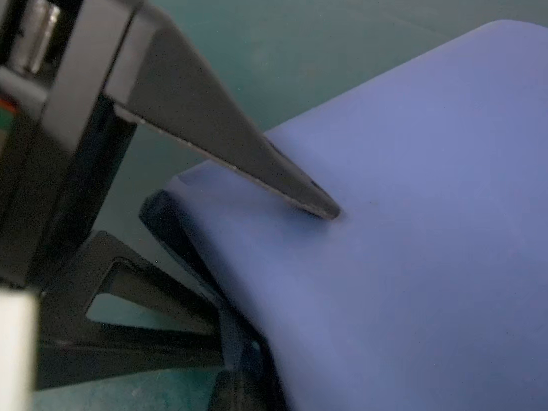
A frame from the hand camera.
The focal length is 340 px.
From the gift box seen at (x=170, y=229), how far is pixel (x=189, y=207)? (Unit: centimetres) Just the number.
1.5
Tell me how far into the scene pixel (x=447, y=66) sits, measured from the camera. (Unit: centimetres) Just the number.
18.1
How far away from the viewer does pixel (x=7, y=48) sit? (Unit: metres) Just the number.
0.066
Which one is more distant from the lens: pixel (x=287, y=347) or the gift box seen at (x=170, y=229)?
gift box seen at (x=170, y=229)
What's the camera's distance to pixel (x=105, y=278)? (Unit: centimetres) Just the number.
11.5
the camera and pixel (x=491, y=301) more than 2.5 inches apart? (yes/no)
Yes
